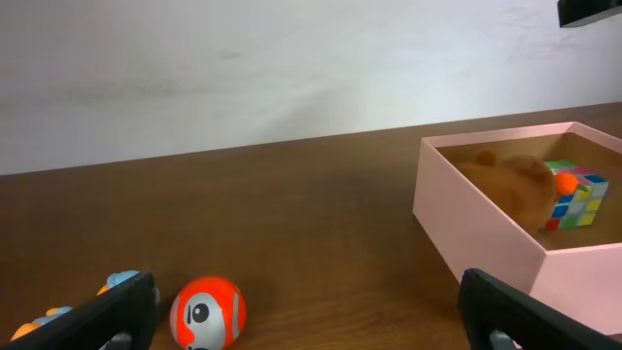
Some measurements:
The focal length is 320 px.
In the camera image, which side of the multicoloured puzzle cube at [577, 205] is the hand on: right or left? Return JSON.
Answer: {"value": "left"}
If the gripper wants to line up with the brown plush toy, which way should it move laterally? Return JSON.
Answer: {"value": "right"}
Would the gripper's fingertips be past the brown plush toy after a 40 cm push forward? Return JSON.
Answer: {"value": true}
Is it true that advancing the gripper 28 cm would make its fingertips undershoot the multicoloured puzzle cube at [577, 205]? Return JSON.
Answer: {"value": false}
